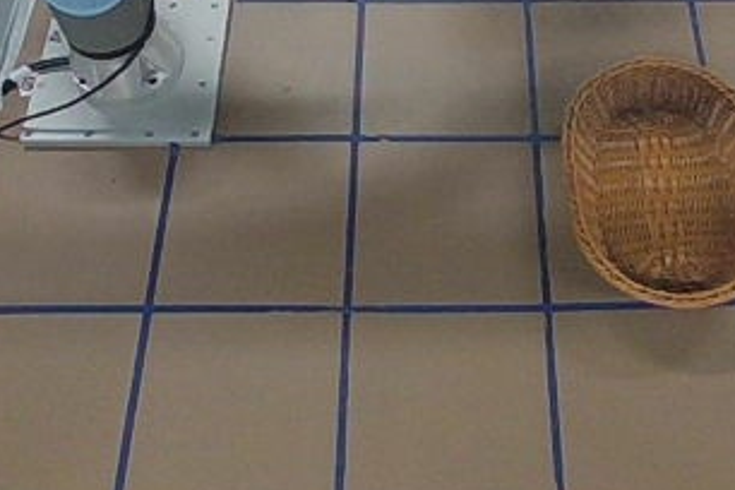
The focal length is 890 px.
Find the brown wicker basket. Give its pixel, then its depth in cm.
(673, 181), 111.9 cm
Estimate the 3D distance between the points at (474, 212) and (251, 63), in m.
0.391
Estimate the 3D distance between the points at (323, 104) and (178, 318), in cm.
34.4
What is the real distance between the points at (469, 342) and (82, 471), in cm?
45.0
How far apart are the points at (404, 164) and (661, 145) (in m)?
0.334
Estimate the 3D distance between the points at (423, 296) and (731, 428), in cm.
37.9
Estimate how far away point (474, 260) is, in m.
1.092
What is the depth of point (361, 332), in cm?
104.6
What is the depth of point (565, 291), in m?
1.070
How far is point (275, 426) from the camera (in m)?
0.995
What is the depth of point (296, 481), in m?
0.962
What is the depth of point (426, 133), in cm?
118.2
